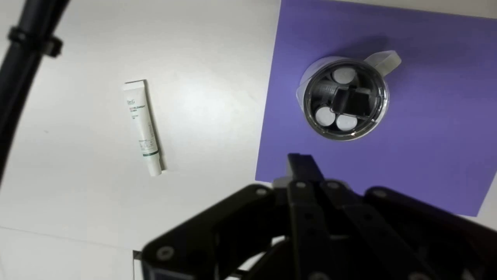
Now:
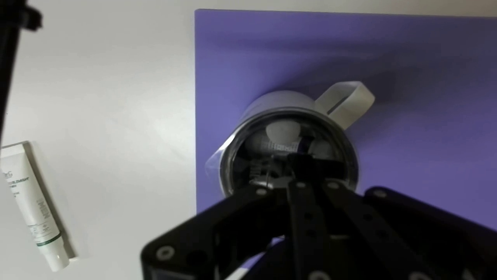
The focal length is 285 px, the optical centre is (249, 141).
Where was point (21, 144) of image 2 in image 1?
[142, 81]
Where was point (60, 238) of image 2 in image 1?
[158, 153]
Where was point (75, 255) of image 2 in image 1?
[165, 168]
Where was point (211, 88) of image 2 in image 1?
[285, 51]
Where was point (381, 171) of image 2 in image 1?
[398, 121]
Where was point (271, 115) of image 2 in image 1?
[338, 63]
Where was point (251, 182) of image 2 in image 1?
[318, 107]
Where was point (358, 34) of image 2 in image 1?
[394, 20]
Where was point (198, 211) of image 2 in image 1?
[261, 141]
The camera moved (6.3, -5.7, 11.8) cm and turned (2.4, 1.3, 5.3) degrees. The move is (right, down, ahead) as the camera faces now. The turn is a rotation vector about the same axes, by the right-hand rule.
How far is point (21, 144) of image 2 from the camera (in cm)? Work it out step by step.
Match in image 1: (142, 81)
Lens distortion: small
Without the rotation = (142, 81) rotated by (-2.4, -1.3, -5.3) degrees = (131, 103)
Shift in x = 131 − 21 = 110 px
Pixels from centre = 131 − 249 = -118 px
Depth = (focal length × move right − pixels from centre × move ahead) ÷ shift = (285 × 6.3 − (-118) × 11.8) ÷ 110 = (1795.5 − (-1392.4)) ÷ 110 = 3187.9 ÷ 110 = 29.0 cm
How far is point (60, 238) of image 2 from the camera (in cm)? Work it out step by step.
Match in image 1: (158, 153)
Lens distortion: small
Without the rotation = (158, 153) rotated by (-2.4, -1.3, -5.3) degrees = (153, 174)
Shift in x = 153 − 60 = 93 px
Pixels from centre = 153 − 249 = -96 px
Depth = (focal length × move right − pixels from centre × move ahead) ÷ shift = (285 × 6.3 − (-96) × 11.8) ÷ 93 = (1795.5 − (-1132.8)) ÷ 93 = 2928.3 ÷ 93 = 31.5 cm
